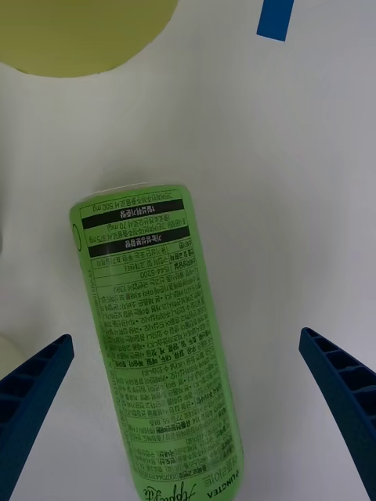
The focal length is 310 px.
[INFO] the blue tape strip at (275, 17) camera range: 0.19 m
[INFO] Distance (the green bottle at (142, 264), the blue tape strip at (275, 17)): 0.18 m
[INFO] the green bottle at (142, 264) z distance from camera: 0.13 m
